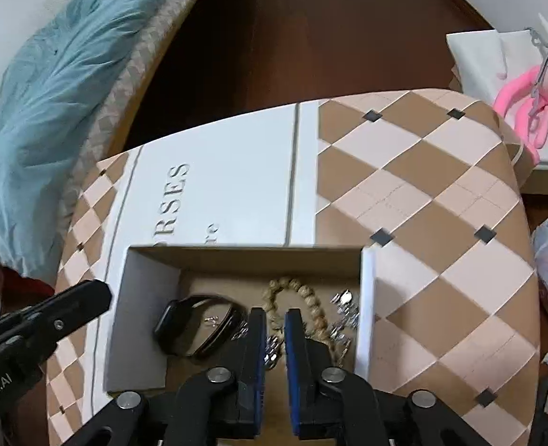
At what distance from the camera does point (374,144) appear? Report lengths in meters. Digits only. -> 0.243
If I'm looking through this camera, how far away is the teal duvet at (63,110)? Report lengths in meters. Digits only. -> 0.414
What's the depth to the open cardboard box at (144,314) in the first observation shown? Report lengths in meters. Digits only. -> 0.214
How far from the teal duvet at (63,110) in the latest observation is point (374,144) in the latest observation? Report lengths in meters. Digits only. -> 0.529
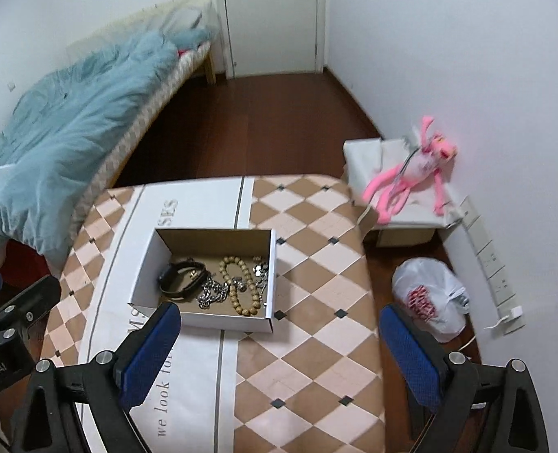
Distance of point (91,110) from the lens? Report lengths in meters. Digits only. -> 0.571
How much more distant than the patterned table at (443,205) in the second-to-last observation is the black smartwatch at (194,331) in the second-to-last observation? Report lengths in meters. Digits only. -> 0.035
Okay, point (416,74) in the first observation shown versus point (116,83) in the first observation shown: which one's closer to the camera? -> point (116,83) in the first observation shown
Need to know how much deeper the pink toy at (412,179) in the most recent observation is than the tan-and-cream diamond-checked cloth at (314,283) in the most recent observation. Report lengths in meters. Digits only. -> 0.421
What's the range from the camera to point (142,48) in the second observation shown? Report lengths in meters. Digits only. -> 1.055
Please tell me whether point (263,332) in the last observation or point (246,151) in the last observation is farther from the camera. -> point (246,151) in the last observation
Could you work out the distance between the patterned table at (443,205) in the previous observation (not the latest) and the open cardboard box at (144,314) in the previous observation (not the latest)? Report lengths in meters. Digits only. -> 0.254
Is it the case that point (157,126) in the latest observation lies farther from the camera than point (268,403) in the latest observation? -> Yes.
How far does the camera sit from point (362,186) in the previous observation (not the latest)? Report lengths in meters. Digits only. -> 0.233
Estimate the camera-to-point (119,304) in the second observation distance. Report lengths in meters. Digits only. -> 0.331
